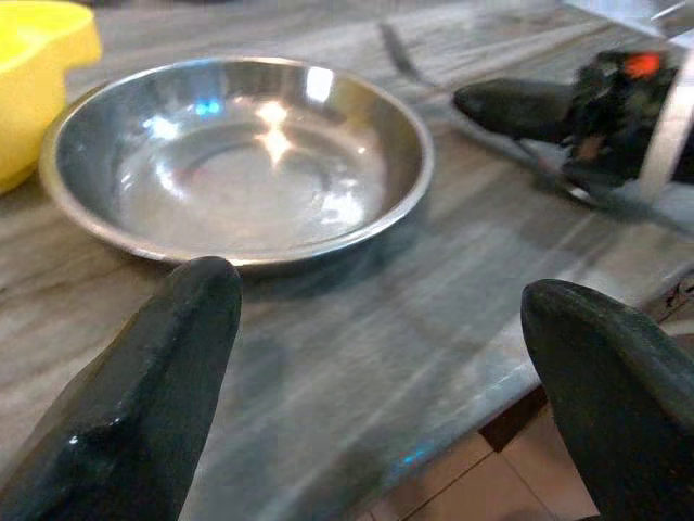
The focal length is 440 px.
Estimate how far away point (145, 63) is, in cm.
27.6
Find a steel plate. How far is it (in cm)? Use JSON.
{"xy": [239, 162], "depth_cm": 21.1}
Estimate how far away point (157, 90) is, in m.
0.205
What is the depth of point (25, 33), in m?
0.184
